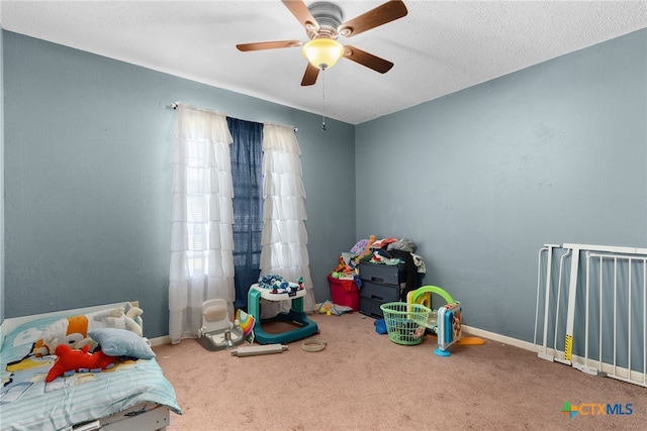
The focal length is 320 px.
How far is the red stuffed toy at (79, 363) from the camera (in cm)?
164.3
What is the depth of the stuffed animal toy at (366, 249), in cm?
418.4
